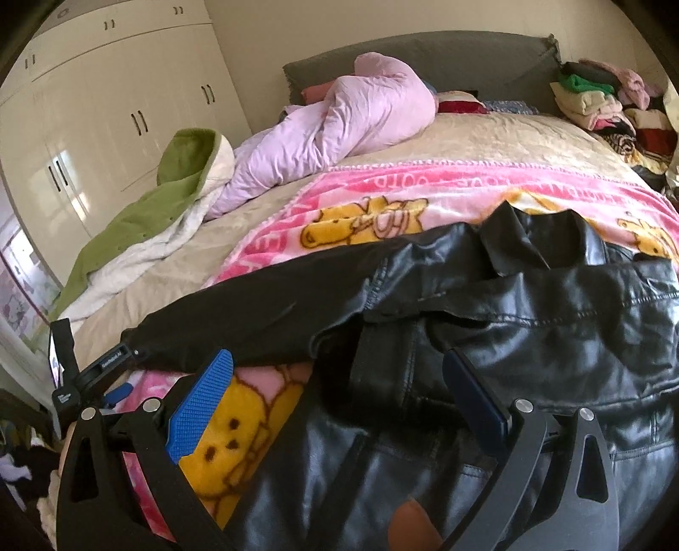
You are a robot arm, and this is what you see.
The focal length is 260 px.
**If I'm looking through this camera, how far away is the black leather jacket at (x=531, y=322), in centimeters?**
~18.9 centimeters

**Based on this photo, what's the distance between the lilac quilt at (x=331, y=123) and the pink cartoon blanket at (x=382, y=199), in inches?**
~16.9 inches

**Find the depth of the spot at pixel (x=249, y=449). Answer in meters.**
~0.185 meters

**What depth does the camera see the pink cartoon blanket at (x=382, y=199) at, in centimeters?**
~45.9 centimeters

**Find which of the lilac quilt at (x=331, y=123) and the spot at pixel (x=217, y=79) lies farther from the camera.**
the spot at pixel (x=217, y=79)

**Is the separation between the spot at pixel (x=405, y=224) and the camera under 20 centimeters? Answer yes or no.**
no

